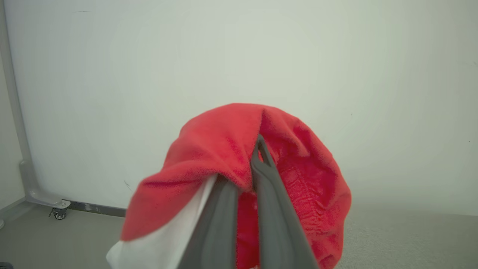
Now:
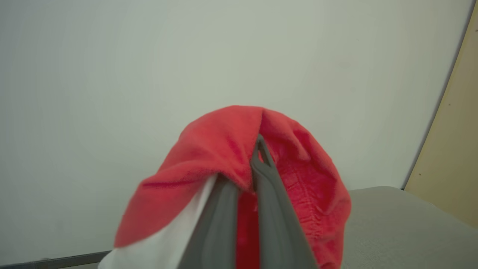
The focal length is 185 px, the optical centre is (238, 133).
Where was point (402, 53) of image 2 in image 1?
out of view
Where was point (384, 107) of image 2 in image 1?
out of view
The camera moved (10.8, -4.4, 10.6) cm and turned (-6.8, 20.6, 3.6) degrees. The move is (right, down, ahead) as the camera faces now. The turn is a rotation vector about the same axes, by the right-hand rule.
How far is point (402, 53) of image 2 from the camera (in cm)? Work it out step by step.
Match in image 1: out of view, so can't triangulate
Depth ≈ 61.8 cm
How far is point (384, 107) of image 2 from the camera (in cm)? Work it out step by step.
Match in image 1: out of view, so can't triangulate
Depth ≈ 69.3 cm
